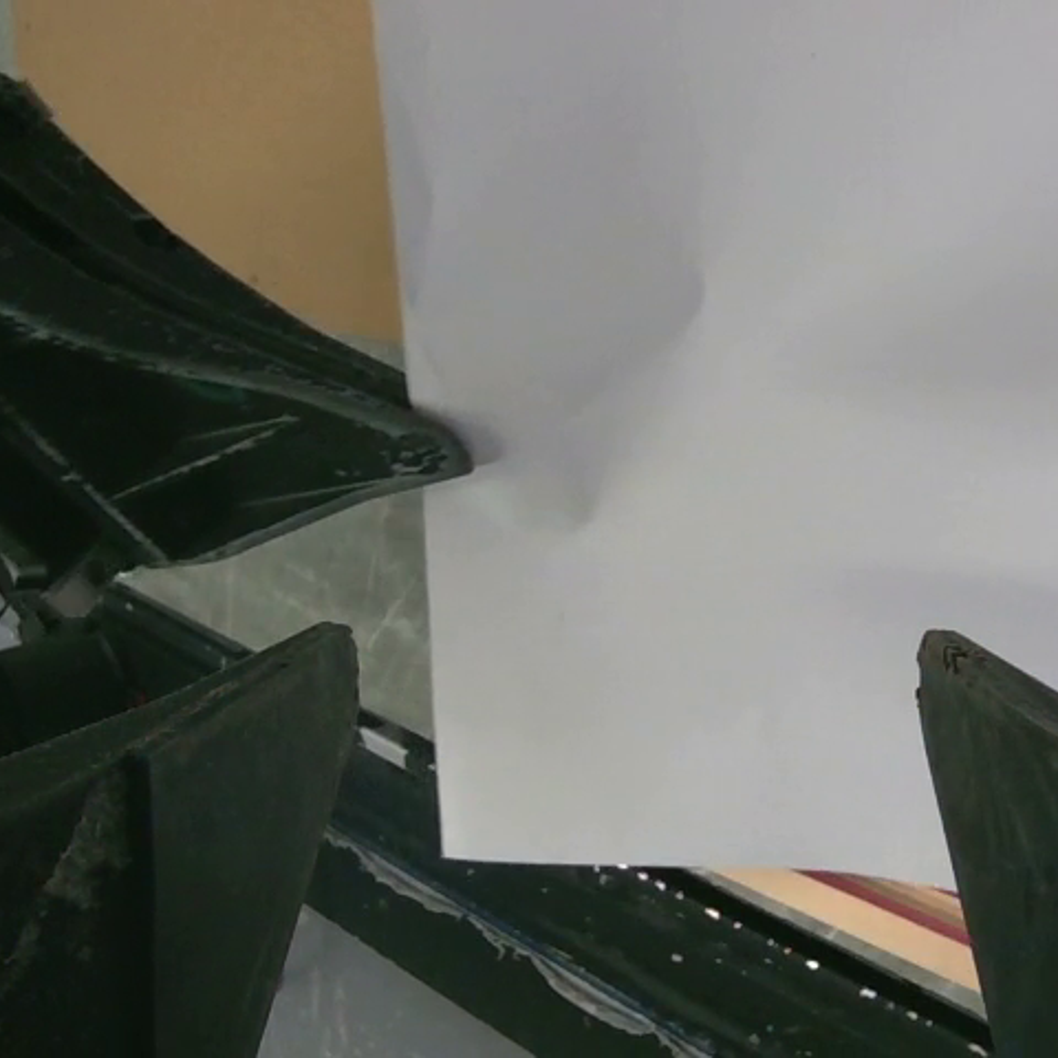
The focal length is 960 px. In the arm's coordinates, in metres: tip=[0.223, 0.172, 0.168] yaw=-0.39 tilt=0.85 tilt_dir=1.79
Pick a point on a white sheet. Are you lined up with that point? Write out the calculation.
White sheet: at (1019, 325)
Spot straight below the gripper: (948, 495)
Gap right in the picture ≈ 0.016 m
Gap up in the picture ≈ 0.048 m
Picture right, in the arm's axes = (cos(yaw), sin(yaw)) = (cos(-0.39), sin(-0.39)) = (0.925, -0.380)
Picture up, in the arm's axes = (-sin(yaw), cos(yaw)) = (0.380, 0.925)
Move = gap right · picture right + gap up · picture up = 0.016 · (0.925, -0.380) + 0.048 · (0.380, 0.925) = (0.033, 0.038) m
Target = tip + move = (0.223, 0.172) + (0.033, 0.038) = (0.256, 0.210) m
Length of the move = √(0.033² + 0.038²) = 0.050 m
Lined up (within 0.02 m)? 0.050 ≥ 0.02, so no
